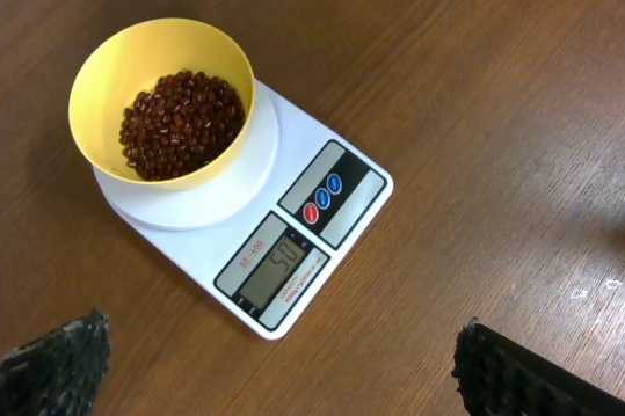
Own-frame vertical gripper shift toward the bowl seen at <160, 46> ... Up.
sideways alignment to the white scale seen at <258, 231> ... 0.02 m to the left.
the bowl sideways distance from gripper ... 0.09 m to the left.
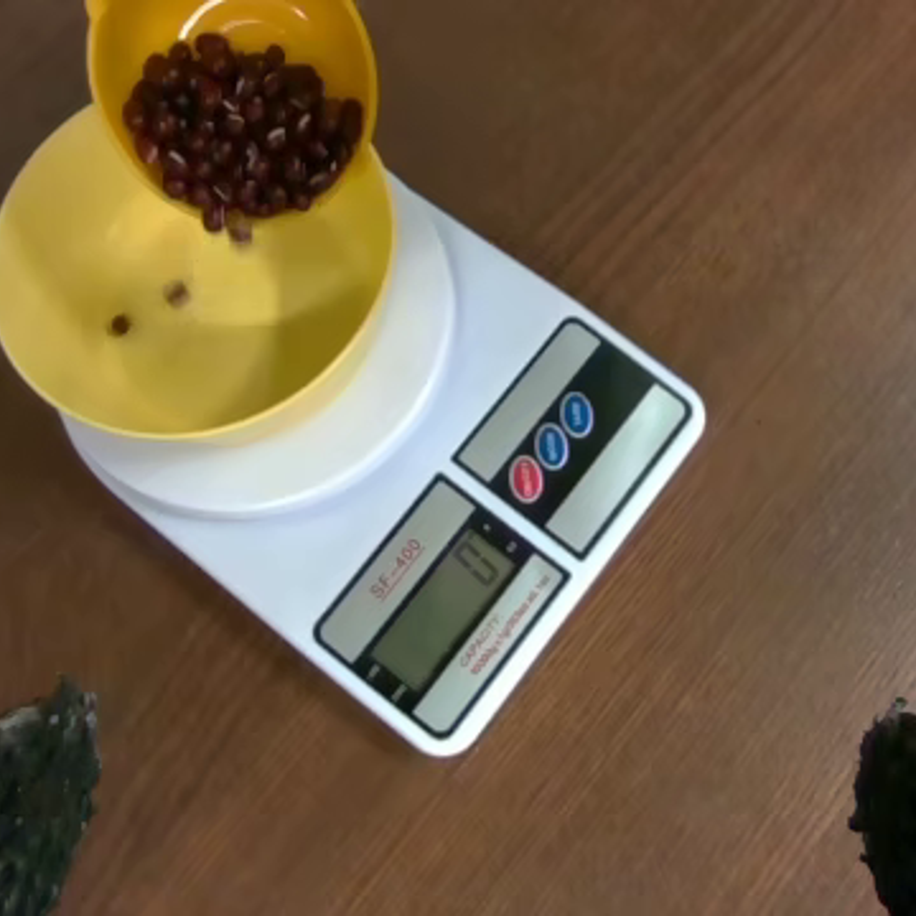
sideways alignment to the pale yellow bowl seen at <225, 365> ... 0.09 m to the left.
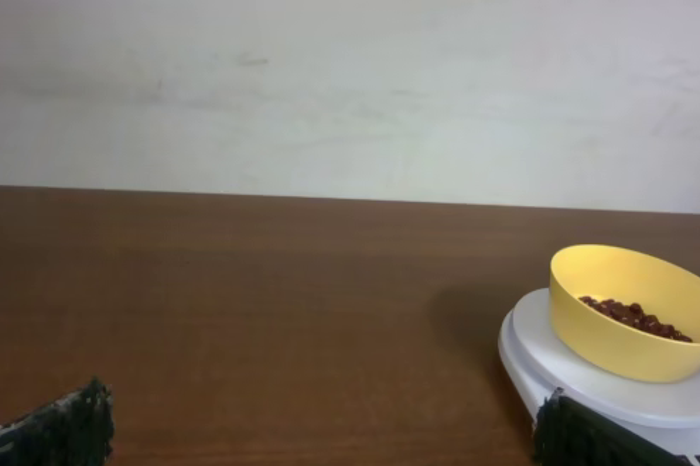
sideways alignment to the white scale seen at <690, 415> ... 0.23 m to the right.
